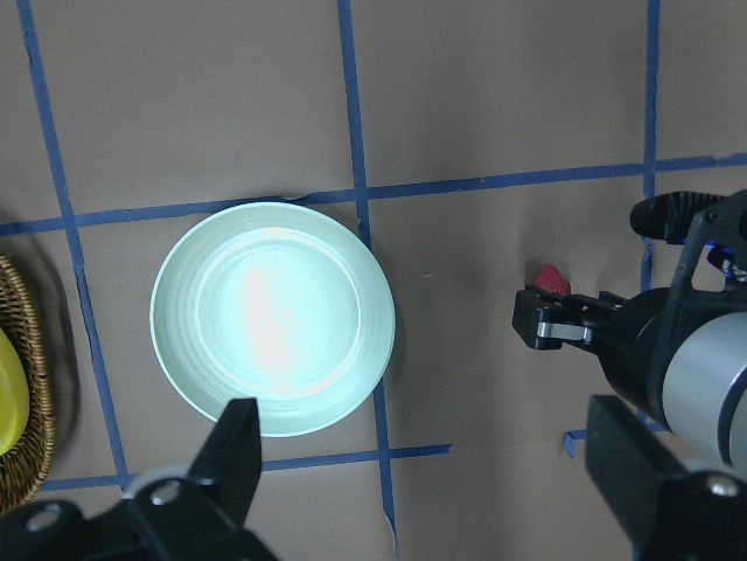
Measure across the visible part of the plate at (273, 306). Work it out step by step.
Physical size ≈ 19.8 cm
Opposite edges: (157, 281), (389, 355)
Size in pixels = √((389 - 157)² + (355 - 281)²) = 244 px
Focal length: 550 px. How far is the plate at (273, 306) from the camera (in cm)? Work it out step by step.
Depth = focal length × physical size / size in pixels = 550 × 19.8 / 244 = 44.6 cm
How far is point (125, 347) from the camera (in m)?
0.471
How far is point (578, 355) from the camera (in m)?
0.487
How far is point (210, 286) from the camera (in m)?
0.453
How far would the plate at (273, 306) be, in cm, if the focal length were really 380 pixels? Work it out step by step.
Depth = focal length × physical size / size in pixels = 380 × 19.8 / 244 = 30.8 cm
